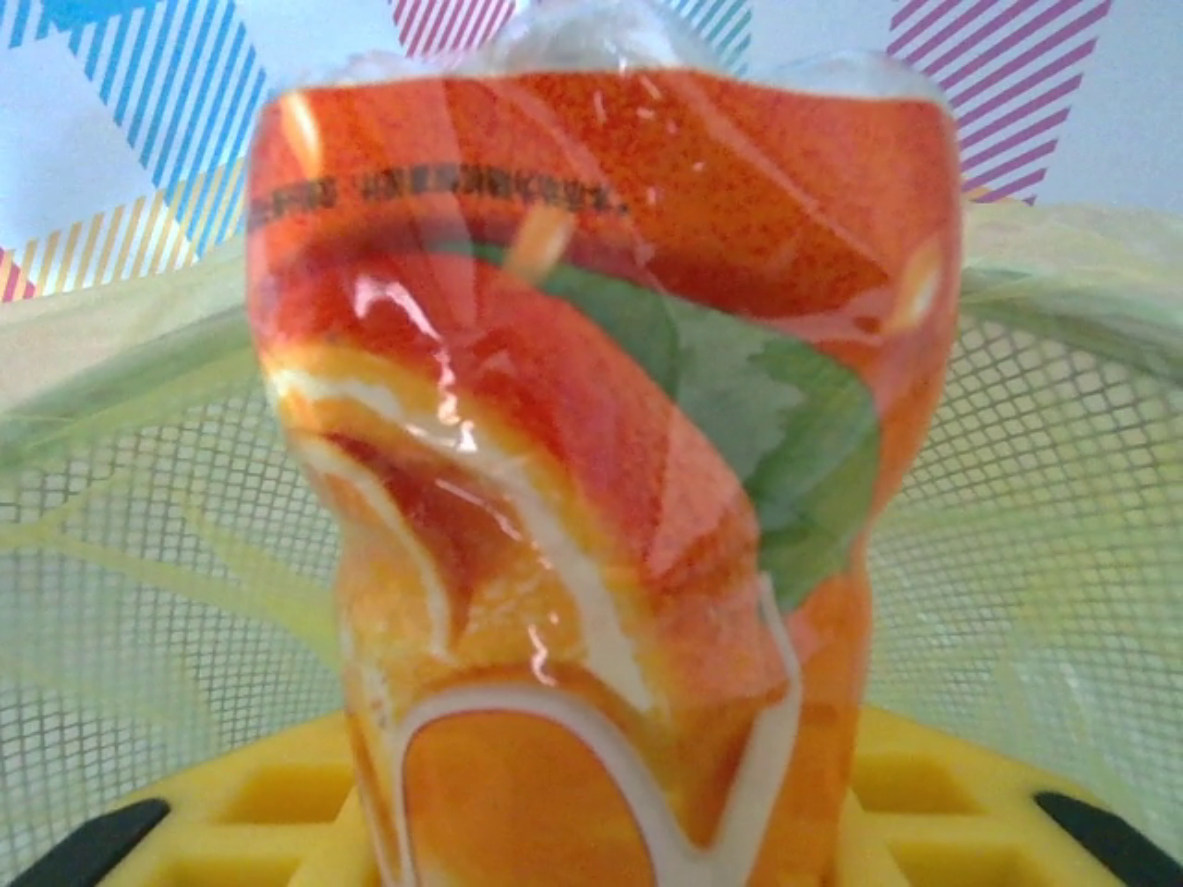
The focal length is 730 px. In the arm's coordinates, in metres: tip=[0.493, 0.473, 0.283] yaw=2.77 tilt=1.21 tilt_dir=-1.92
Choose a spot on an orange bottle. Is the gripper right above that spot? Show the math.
Orange bottle: at (605, 333)
Going straight down, the gripper lands at: (594, 719)
Gap right in the picture: about 0.005 m
Gap up in the picture: about 0.008 m
Picture right, in the arm's axes = (cos(yaw), sin(yaw)) = (cos(2.77), sin(2.77)) = (-0.932, 0.363)
Picture up, in the arm's axes = (-sin(yaw), cos(yaw)) = (-0.363, -0.932)
Move = gap right * picture right + gap up * picture up = 0.005 * (-0.932, 0.363) + 0.008 * (-0.363, -0.932) = (-0.008, -0.006) m
Goal = tip + move = (0.493, 0.473) + (-0.008, -0.006) = (0.485, 0.467) m
Distance to move = sqrt((-0.008)^2 + (-0.006)^2) = 0.010 m
Lined up (within 0.02 m)? 0.010 < 0.02, so yes
